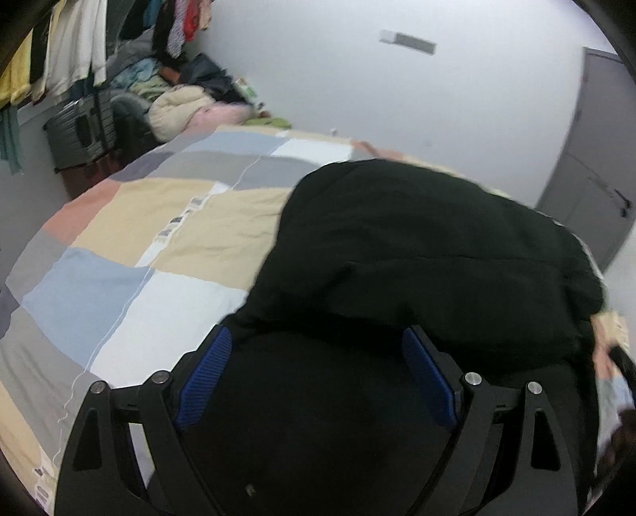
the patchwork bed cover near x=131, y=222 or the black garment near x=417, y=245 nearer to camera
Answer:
The black garment.
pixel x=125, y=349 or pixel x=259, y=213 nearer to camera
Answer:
Pixel x=125, y=349.
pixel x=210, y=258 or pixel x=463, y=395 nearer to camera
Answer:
Pixel x=463, y=395.
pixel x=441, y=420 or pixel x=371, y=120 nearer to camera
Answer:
Pixel x=441, y=420.
